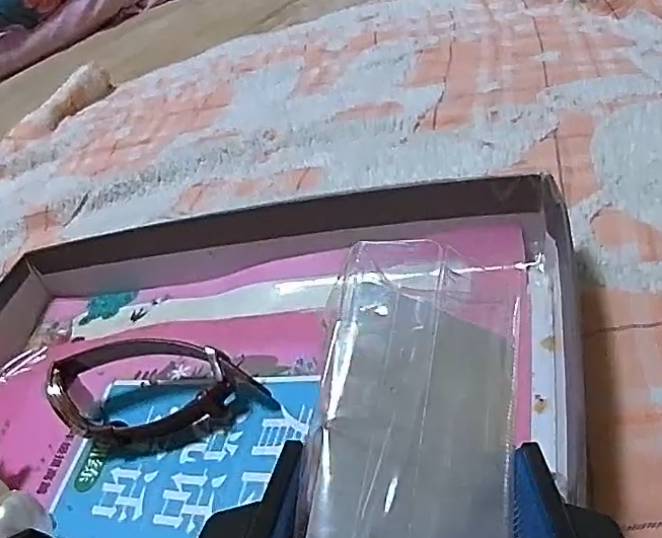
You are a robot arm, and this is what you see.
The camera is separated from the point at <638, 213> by 25.9 centimeters.
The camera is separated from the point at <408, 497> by 9.7 centimeters.
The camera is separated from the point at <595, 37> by 44.6 centimeters.
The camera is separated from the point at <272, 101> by 51.6 centimeters.
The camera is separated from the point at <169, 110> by 59.3 centimeters.
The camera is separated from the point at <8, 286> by 33.6 centimeters.
